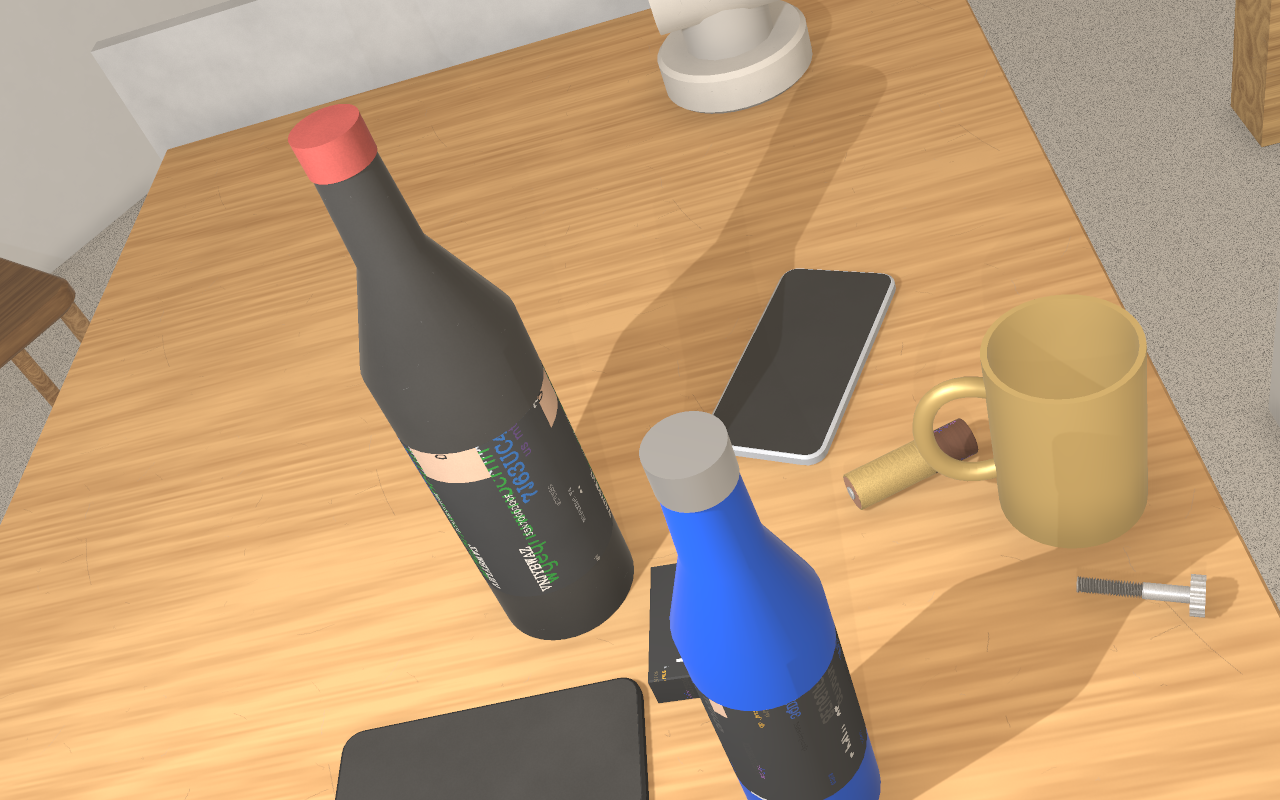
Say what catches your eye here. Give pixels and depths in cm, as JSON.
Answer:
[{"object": "phone", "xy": [803, 364], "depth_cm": 74.0}]

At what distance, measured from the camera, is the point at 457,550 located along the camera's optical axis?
0.72m

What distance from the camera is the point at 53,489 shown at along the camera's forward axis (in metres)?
0.88

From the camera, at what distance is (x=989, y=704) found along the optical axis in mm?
561

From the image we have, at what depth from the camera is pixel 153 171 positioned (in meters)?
2.89

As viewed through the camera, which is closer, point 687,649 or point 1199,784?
point 687,649

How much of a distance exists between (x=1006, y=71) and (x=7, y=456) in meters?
1.97

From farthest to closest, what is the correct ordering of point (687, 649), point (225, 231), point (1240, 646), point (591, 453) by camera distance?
point (225, 231)
point (591, 453)
point (1240, 646)
point (687, 649)

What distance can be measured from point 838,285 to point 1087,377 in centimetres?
20.3

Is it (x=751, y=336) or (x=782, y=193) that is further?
(x=782, y=193)

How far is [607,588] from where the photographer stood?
25.50 inches

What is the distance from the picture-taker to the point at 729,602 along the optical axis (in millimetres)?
432

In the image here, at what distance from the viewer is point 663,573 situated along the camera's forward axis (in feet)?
2.11

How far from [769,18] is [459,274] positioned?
535mm

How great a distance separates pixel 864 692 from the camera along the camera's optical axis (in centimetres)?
58.4

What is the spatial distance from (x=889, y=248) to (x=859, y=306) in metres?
0.07

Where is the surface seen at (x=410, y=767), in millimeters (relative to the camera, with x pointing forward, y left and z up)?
(617, 115, -184)

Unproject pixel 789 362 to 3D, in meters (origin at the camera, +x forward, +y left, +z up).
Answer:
(0.745, -0.090, 0.023)
